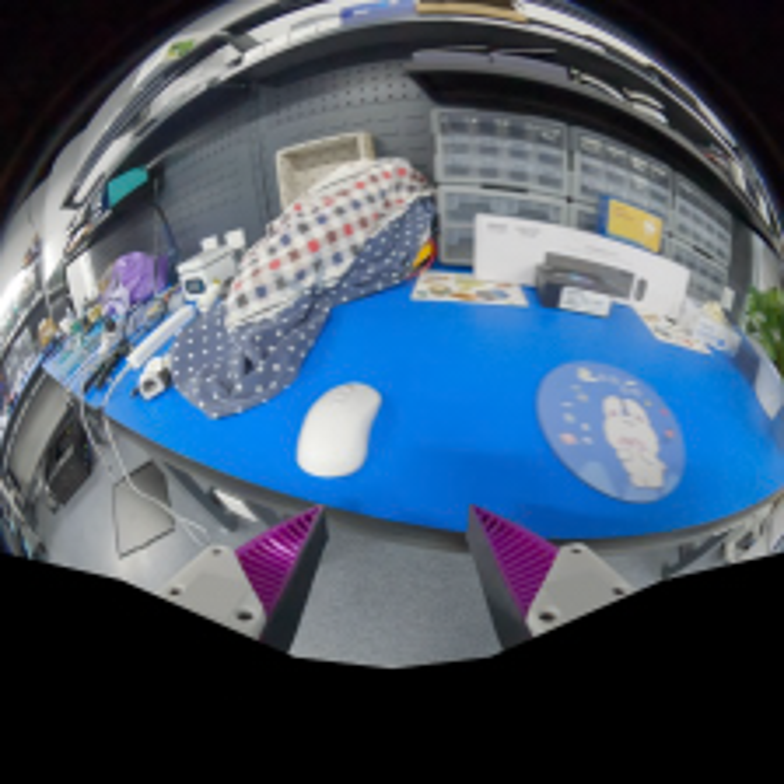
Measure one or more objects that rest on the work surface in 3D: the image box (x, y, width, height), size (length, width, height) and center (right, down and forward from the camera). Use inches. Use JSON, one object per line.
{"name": "white computer mouse", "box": [298, 382, 84, 94], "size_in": [4.0, 2.4, 1.2], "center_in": [-1.9, 1.3, 11.5]}

